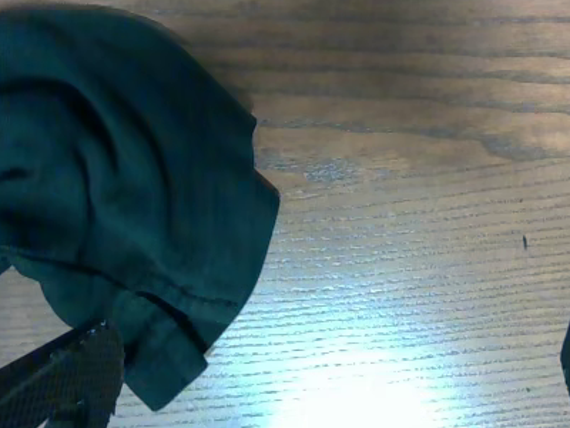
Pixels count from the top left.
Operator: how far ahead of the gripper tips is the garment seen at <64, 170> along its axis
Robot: ~8.2 cm
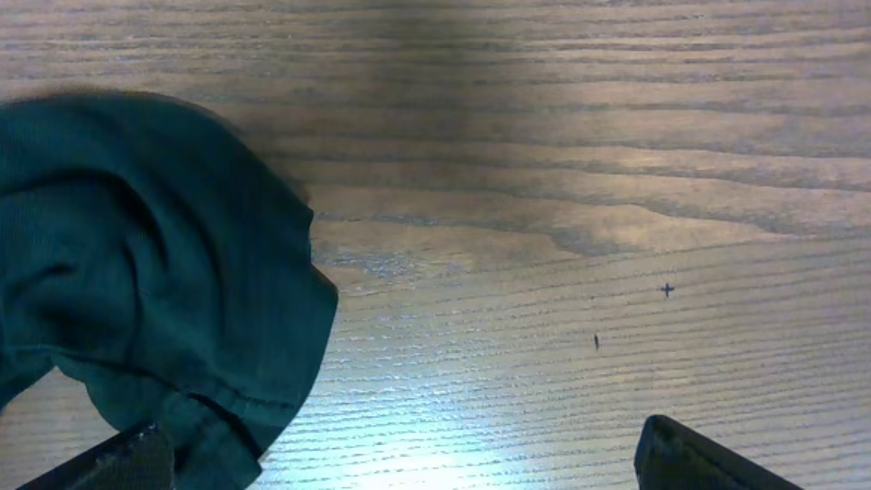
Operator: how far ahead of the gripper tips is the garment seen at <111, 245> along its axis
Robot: ~8.4 cm
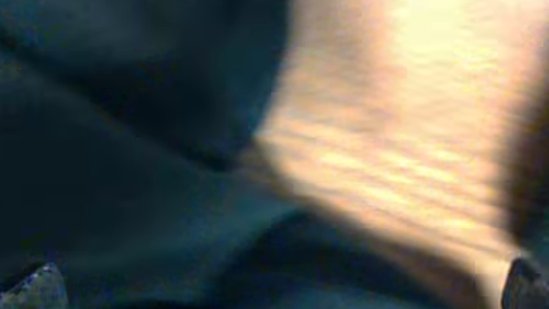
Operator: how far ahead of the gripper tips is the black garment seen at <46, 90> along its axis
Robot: ~3.1 cm
